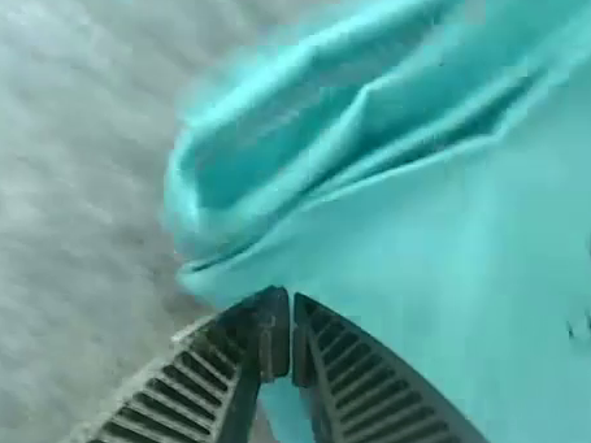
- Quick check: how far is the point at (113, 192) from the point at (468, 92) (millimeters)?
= 88
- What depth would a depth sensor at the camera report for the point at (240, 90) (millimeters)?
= 136
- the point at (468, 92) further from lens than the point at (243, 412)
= yes
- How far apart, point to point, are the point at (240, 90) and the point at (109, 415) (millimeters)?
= 76
